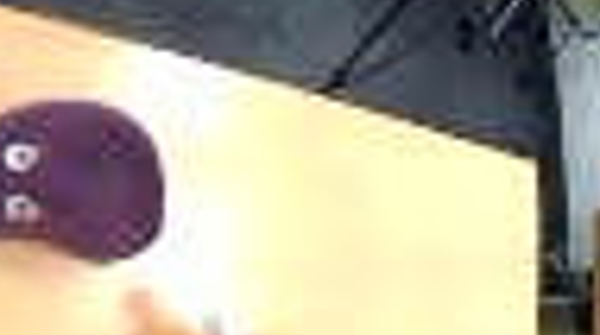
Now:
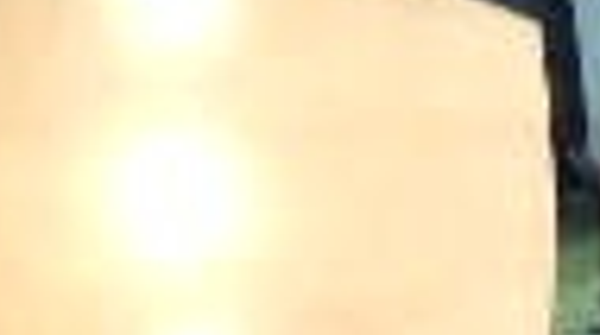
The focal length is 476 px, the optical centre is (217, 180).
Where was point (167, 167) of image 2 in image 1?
[244, 313]
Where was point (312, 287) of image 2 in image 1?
out of view
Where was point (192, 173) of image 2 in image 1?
[262, 318]
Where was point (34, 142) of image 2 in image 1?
[152, 294]
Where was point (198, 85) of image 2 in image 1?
[272, 248]
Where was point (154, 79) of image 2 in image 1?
[241, 244]
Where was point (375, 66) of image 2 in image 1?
[400, 224]
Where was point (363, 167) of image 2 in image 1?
[384, 308]
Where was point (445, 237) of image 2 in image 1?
out of view
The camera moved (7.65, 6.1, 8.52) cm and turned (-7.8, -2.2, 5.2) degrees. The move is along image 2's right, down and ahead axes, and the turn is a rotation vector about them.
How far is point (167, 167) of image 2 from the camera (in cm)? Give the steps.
In image 1: (244, 313)
Lens distortion: small
Corrected for the turn = (244, 313) rotated by (7.8, 2.2, -5.2) degrees = (270, 242)
Disparity in x = 270 - 167 = 103 px
Pixels from centre = 270 - 217 = 53 px
Depth = (focal length * move right - pixels from centre * move ahead) / disparity = (476 * 7.65 - 53 * 8.52) / 103 = (3641.4 - 451.56) / 103 = 3189.84 / 103 = 31.0 cm
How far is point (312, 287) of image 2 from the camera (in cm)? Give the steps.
In image 1: out of view, so can't triangulate
Depth by eye: about 35.7 cm
